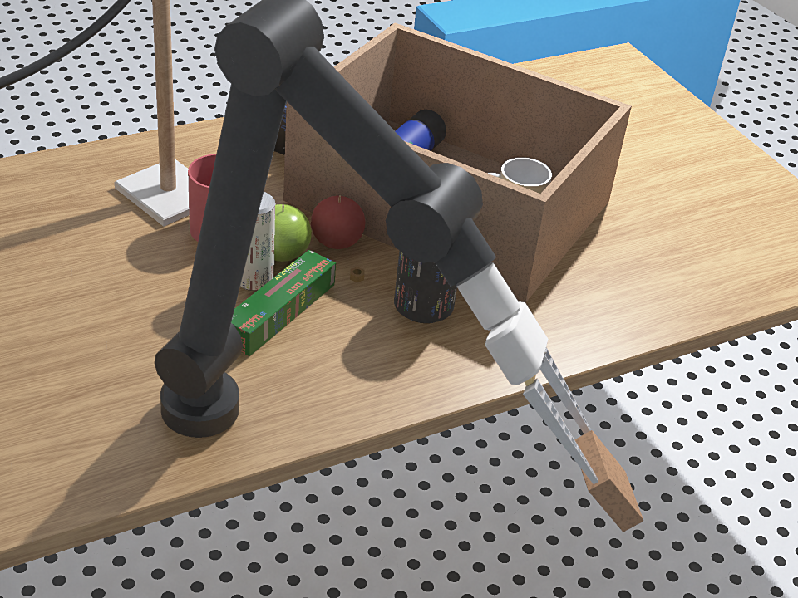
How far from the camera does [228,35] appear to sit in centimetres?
110.2

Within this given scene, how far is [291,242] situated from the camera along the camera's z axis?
1.68 meters

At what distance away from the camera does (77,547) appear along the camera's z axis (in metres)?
2.20

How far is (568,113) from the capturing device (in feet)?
6.07

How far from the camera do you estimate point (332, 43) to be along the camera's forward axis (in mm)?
3703

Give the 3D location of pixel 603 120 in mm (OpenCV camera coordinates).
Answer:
(300, -263, 1825)

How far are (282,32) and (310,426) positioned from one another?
55.1 centimetres

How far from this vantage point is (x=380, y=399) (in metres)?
1.53

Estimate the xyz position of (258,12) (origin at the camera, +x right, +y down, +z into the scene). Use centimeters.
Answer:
(-12.5, -25.6, 110.5)

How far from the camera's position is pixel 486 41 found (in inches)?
113.68

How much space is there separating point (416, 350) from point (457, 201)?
44.2cm

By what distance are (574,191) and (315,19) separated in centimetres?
66.1

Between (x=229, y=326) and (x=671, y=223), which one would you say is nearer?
(x=229, y=326)

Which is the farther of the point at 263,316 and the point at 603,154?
the point at 603,154

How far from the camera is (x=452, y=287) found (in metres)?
1.62

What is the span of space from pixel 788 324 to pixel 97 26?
1.86 metres

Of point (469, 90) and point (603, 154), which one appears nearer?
point (603, 154)

